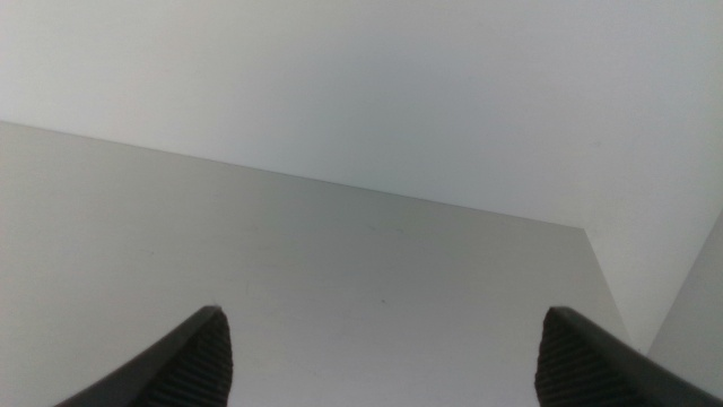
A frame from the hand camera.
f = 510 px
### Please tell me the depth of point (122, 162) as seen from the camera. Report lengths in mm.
Approximately 665 mm.

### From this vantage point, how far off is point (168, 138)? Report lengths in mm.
Approximately 684 mm.

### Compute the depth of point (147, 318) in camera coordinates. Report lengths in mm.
Approximately 422 mm.

